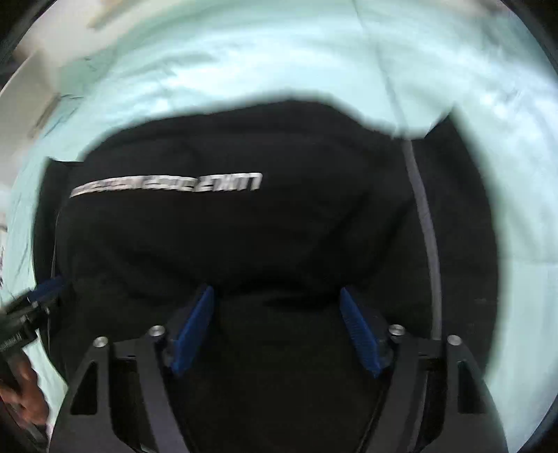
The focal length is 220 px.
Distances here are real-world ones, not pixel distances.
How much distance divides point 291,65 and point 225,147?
202 millimetres

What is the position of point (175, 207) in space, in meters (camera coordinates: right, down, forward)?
(-0.075, -0.020, 0.147)

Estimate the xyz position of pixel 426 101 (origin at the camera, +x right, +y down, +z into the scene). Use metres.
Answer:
(0.215, -0.191, 0.211)

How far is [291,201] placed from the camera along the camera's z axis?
145mm

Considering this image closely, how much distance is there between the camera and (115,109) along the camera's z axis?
26.2 cm

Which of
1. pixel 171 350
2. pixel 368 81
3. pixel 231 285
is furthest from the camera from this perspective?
pixel 368 81

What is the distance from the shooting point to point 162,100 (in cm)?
24.3

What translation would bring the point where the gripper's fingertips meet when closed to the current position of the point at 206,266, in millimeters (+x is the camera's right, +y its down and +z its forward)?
(-47, -16, 5)

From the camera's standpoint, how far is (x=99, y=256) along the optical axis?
13.7cm

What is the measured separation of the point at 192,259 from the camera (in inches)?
5.33

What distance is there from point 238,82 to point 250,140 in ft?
0.497

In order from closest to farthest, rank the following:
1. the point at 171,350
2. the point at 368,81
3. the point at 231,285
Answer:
the point at 171,350 → the point at 231,285 → the point at 368,81

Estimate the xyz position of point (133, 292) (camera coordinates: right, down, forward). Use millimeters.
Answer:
(-105, 42, 128)

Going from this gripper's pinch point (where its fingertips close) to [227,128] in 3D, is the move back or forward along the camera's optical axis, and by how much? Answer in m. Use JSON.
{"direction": "forward", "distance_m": 0.046}

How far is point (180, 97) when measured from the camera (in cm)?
24.1

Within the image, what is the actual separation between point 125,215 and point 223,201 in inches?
3.49

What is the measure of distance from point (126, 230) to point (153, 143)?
0.095 metres

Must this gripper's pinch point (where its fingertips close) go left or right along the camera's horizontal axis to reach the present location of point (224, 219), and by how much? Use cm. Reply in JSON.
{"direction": "left", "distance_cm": 3.7}

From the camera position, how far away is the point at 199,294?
10.4 cm

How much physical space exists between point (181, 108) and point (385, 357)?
1.060 feet

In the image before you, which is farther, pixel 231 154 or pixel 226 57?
pixel 226 57

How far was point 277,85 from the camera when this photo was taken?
233 mm

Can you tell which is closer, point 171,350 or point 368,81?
point 171,350

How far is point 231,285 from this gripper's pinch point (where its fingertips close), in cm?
3.1

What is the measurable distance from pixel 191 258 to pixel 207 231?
2.1 cm

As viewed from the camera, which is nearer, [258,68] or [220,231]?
[220,231]

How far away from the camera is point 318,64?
24.8 centimetres
